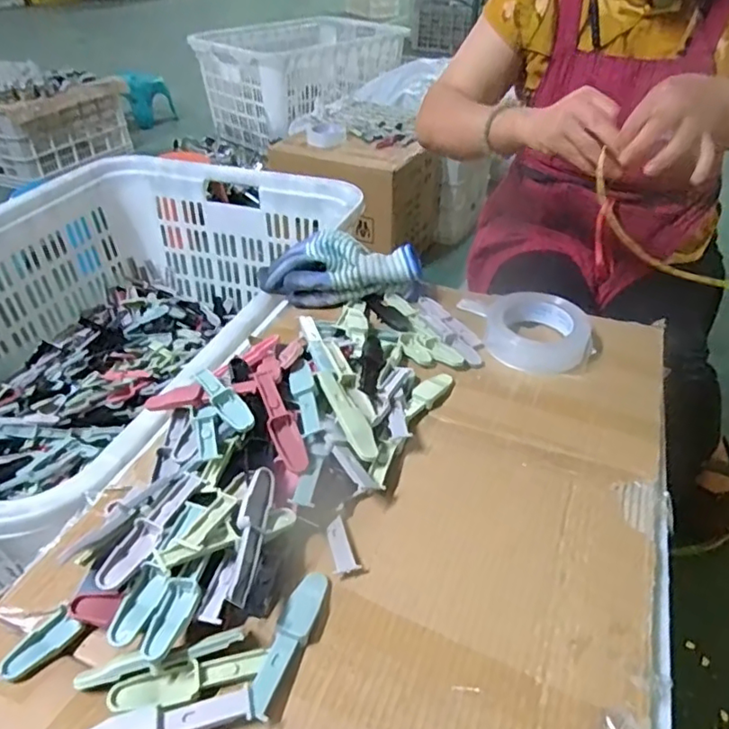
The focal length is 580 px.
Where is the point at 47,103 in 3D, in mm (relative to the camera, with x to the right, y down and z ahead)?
(-1109, -914, 2035)

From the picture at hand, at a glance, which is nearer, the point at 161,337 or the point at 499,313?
the point at 499,313

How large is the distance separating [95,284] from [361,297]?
738 mm

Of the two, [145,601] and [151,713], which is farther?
[145,601]

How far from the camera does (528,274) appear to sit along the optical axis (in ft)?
3.001

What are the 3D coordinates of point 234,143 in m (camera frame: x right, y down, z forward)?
(-0.527, -0.895, 2.358)

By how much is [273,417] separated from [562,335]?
0.338 metres

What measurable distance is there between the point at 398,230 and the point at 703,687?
116.8cm

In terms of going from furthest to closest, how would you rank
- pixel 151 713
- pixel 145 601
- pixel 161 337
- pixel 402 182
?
pixel 402 182 → pixel 161 337 → pixel 145 601 → pixel 151 713

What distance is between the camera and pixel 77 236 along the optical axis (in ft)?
3.757

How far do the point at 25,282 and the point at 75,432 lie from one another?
29.3 centimetres

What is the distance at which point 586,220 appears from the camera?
2.890 feet

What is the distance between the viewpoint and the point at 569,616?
1.334ft

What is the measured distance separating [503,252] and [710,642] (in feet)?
2.083

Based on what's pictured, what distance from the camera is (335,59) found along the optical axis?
2321 millimetres

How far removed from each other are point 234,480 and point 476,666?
0.226 m

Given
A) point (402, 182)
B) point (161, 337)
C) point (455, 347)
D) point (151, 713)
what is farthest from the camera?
point (402, 182)

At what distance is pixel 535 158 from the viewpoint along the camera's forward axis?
3.200 feet

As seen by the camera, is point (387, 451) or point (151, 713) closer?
point (151, 713)

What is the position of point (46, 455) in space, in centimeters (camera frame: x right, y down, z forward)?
(-51.2, 14.7, 93.7)

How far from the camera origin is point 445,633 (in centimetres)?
39.8

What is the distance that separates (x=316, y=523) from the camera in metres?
0.455

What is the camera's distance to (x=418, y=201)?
159.7 cm
